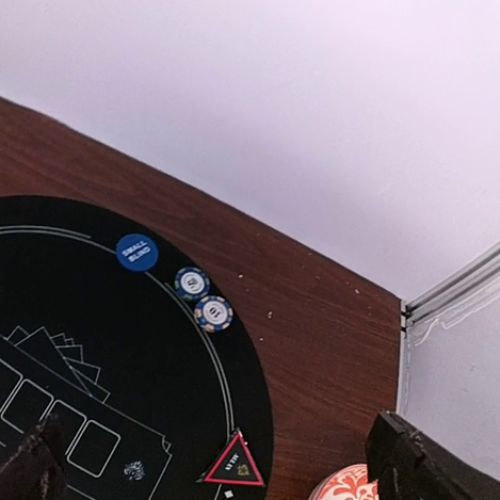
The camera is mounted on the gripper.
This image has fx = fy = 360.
Input: Left or right of the gripper: the blue disc located at [136, 251]?
Output: Left.
Input: In the image from the wrist camera, what shift lines the gripper up on the red triangle marker in cm?
Output: Right 1.7 centimetres, down 22.5 centimetres.
Input: Give the depth of the blue disc located at [136, 251] relative to the camera. Use cm.
Output: Around 40.4 centimetres.
